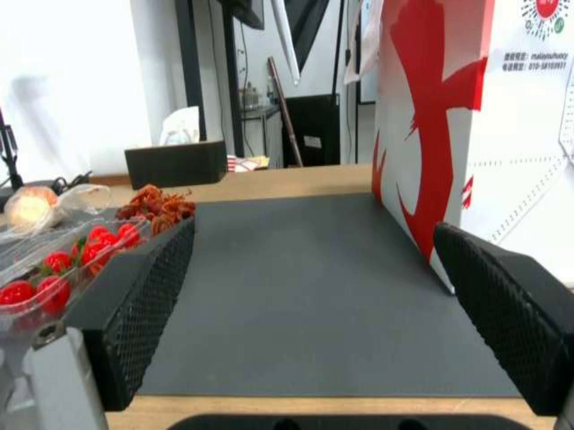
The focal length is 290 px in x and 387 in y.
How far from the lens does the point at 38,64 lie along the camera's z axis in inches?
31.86

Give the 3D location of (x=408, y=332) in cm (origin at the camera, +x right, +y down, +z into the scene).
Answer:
(10.5, 7.6, 25.2)

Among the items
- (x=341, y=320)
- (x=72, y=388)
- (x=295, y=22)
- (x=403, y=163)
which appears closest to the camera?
(x=72, y=388)

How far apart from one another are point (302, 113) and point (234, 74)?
1.36m

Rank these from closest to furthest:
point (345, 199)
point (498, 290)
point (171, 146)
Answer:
point (498, 290)
point (345, 199)
point (171, 146)

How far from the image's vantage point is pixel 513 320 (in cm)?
8.2

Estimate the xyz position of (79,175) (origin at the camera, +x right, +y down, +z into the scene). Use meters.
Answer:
(-0.586, -0.089, 0.810)

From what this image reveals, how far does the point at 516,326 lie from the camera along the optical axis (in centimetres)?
8.1

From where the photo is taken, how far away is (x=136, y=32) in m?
0.78

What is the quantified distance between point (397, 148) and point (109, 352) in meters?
0.37

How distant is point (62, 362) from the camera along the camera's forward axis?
6.2 centimetres

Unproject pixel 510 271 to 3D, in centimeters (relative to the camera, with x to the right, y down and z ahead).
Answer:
(6.6, 1.2, 8.5)

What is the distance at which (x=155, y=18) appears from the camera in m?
0.85

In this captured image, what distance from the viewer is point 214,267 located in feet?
1.25

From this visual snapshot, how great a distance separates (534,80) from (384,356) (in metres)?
0.22

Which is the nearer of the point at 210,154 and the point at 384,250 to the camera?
the point at 384,250

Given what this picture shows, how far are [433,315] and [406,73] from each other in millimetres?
201

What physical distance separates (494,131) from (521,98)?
29 mm

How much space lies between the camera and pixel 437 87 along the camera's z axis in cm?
28.1

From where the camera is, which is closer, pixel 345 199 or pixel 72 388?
pixel 72 388

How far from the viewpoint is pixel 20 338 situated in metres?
0.28

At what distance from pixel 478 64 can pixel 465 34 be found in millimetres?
24
